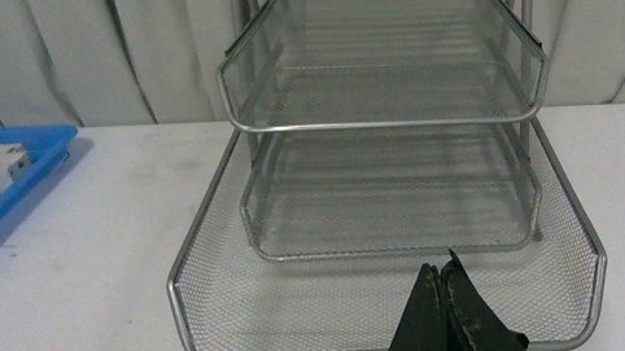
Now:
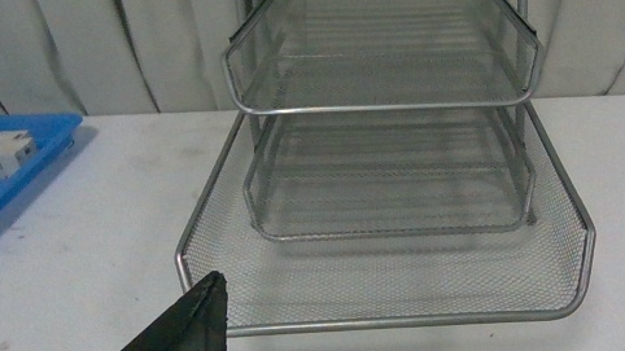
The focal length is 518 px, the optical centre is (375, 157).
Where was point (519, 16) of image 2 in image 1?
[523, 27]
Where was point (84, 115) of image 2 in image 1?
[80, 127]
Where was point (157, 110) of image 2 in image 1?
[154, 121]
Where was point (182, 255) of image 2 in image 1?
[174, 283]
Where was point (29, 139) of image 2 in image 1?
[22, 152]
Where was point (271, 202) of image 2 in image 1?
[269, 220]
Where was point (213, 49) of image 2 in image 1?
[210, 60]
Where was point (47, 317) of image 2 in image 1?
[37, 342]
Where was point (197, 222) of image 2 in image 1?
[190, 247]
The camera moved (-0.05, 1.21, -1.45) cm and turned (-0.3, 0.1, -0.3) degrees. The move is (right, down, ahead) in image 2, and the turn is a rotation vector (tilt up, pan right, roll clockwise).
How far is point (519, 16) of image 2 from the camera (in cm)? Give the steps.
Same point in image 1: (523, 27)
Lens distortion: small
With the camera's turn undone = (523, 27) rotated by (0.3, -0.1, 0.3) degrees = (523, 25)
Parallax in y = 25 − 16 = 9 px, too small to triangulate
Depth by eye ≈ 49.8 cm
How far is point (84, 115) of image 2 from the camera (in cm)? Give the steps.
Same point in image 1: (80, 127)
Lens distortion: small
With the camera's turn undone = (80, 127) rotated by (0.3, -0.1, 0.3) degrees = (79, 123)
Parallax in y = 123 − 115 = 8 px, too small to triangulate
Depth by eye ≈ 76.4 cm
